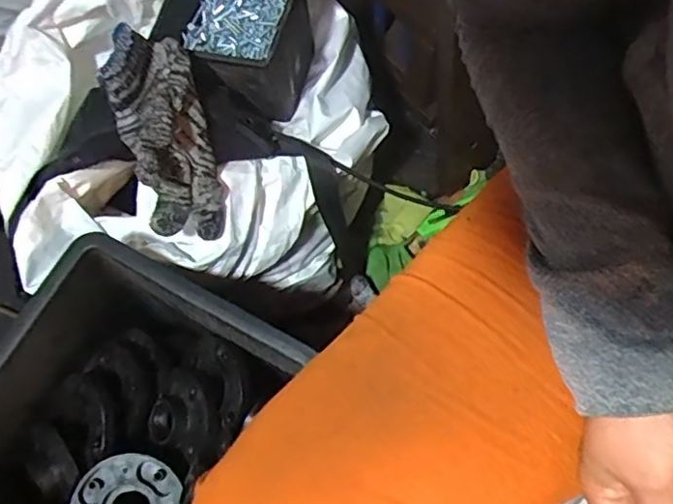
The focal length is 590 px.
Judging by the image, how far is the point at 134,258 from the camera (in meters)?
0.545

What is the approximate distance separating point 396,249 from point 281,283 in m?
0.174

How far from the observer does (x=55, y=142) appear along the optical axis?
0.608m

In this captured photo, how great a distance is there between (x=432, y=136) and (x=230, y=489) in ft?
2.091

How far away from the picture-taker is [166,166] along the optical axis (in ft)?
1.788

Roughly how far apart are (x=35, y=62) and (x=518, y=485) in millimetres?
607

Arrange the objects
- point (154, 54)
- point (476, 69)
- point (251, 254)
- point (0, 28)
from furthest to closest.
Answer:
1. point (0, 28)
2. point (251, 254)
3. point (154, 54)
4. point (476, 69)

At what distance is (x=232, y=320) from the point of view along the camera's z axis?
50.2 centimetres

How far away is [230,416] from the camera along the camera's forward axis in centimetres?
55.0

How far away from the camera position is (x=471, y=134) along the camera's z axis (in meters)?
0.765

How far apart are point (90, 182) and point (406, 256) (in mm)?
396

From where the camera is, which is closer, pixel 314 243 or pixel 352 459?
pixel 352 459

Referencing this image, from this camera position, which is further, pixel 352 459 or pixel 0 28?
pixel 0 28

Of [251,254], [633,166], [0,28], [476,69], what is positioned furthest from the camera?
[0,28]

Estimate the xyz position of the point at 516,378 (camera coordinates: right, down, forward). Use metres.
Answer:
(0.105, 0.074, 0.349)

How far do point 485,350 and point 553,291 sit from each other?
5.3 cm

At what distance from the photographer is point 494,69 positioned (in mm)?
351

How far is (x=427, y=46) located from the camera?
79.1 cm

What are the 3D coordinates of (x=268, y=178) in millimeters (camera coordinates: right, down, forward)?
(-70, -76, 613)

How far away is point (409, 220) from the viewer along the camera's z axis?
0.790m

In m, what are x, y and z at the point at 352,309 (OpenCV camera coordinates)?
(0.021, 0.076, 0.794)

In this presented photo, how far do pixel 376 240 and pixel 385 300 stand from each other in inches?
15.07

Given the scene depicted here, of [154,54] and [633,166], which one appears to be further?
[154,54]
